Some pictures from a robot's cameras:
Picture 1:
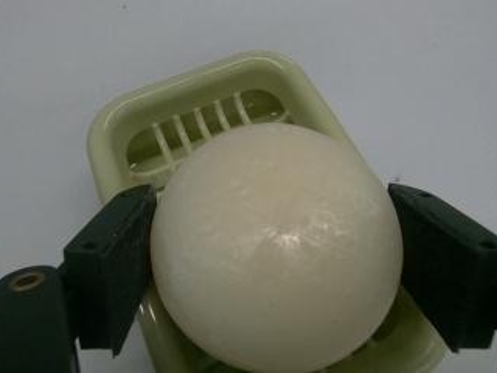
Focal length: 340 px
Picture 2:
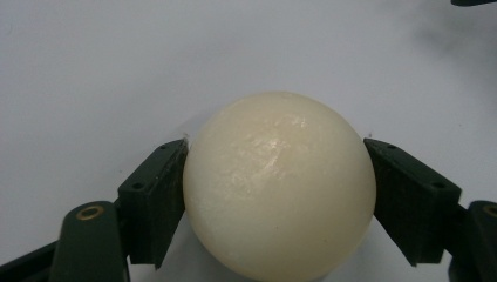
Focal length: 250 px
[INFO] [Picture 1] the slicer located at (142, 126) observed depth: 13cm
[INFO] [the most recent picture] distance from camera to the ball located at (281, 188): 7cm
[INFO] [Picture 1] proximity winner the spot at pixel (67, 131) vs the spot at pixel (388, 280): The spot at pixel (388, 280)
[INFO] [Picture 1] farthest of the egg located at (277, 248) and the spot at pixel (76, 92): The spot at pixel (76, 92)
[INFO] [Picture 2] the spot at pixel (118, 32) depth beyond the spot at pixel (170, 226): 7cm
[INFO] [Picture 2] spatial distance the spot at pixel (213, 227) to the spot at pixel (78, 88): 11cm
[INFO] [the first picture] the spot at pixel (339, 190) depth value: 8cm
